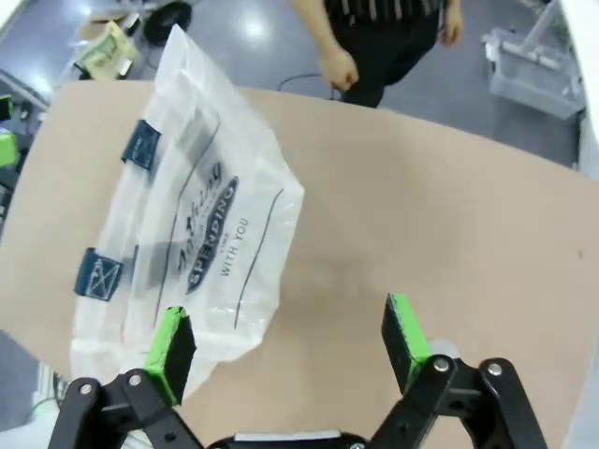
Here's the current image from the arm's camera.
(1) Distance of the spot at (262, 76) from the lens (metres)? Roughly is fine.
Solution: 1.64
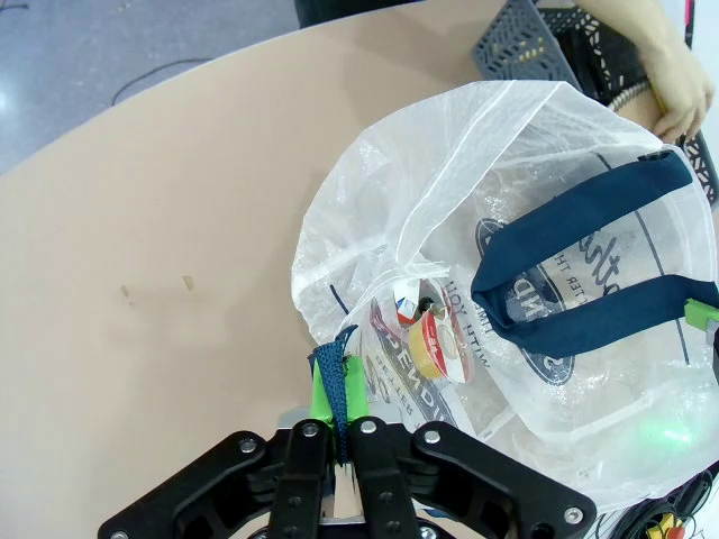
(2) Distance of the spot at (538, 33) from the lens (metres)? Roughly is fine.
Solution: 0.29
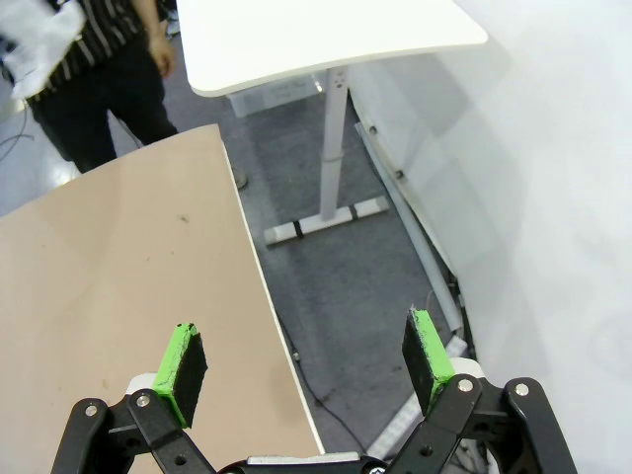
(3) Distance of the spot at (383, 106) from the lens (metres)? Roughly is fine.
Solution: 1.47
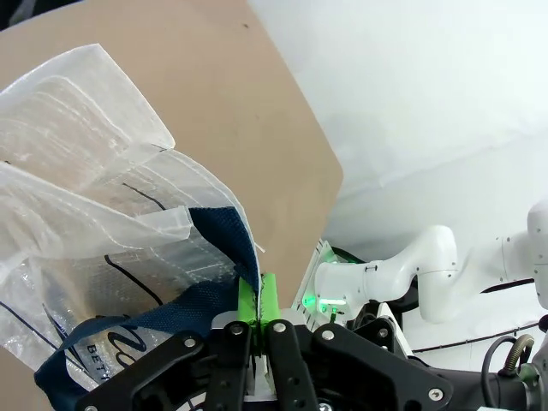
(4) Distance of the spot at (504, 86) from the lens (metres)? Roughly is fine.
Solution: 0.88
